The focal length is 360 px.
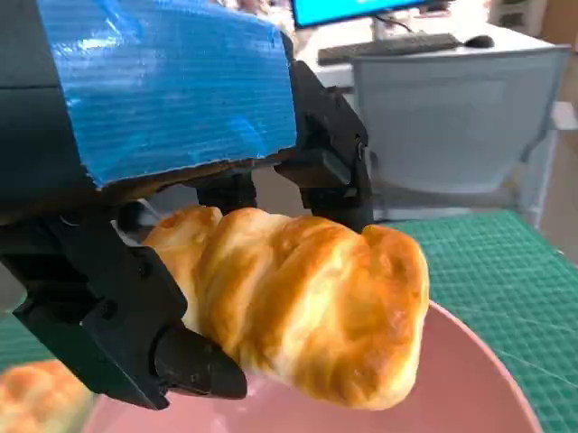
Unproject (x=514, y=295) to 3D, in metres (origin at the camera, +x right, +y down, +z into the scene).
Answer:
(0.204, 0.069, 0.316)

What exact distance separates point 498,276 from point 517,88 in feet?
1.946

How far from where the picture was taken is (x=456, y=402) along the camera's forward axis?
18.0 centimetres

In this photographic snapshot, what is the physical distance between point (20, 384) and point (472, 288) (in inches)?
14.68

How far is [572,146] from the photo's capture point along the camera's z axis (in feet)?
6.074

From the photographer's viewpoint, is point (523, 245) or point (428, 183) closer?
point (523, 245)

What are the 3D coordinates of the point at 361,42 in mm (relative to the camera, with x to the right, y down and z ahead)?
(219, -522, 1044)

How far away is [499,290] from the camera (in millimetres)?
323

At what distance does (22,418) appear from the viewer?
0.749 ft

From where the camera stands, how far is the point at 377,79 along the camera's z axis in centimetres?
82.4

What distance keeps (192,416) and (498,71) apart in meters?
0.842

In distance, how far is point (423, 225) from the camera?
42.3 centimetres

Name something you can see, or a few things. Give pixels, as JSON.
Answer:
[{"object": "bread", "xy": [307, 308]}]

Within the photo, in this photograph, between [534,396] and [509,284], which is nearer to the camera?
[534,396]

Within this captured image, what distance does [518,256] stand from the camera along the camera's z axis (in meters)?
0.358

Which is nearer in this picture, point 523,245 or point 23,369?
point 23,369

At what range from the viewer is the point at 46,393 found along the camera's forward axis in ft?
0.787

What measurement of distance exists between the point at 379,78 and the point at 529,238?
22.21 inches
